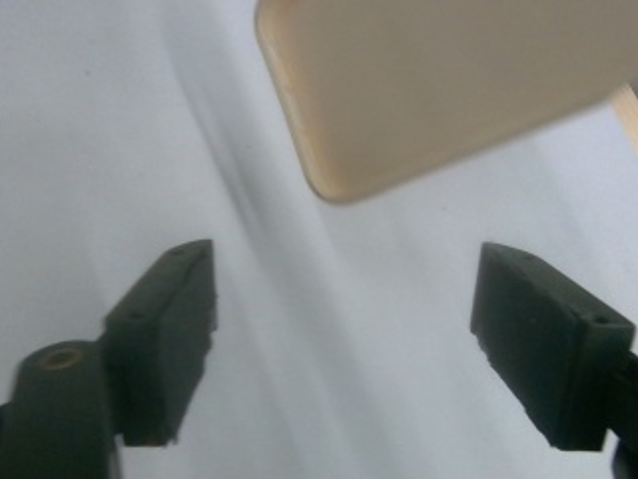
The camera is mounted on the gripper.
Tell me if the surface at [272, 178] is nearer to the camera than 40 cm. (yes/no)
yes
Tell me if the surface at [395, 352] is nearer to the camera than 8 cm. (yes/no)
no
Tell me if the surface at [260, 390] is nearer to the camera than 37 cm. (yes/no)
yes
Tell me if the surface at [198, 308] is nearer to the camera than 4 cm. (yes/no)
no
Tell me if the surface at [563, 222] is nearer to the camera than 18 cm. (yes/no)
no
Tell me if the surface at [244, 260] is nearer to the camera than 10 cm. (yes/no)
no
